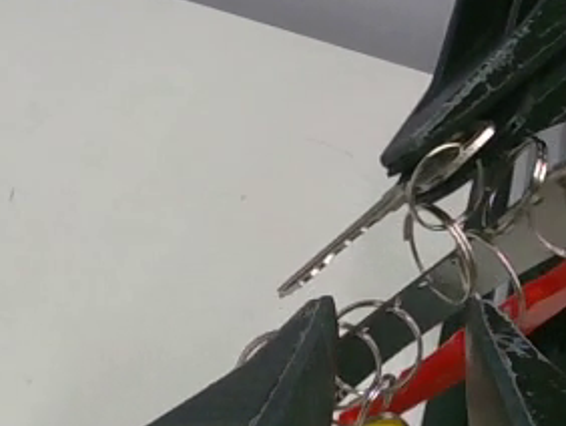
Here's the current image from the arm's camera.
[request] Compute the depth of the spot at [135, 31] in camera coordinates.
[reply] 76.6 cm
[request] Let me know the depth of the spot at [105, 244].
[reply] 61.5 cm
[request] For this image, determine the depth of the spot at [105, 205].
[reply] 63.6 cm
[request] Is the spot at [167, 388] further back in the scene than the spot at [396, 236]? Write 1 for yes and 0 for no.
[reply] 0
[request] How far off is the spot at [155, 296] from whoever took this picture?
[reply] 58.9 cm
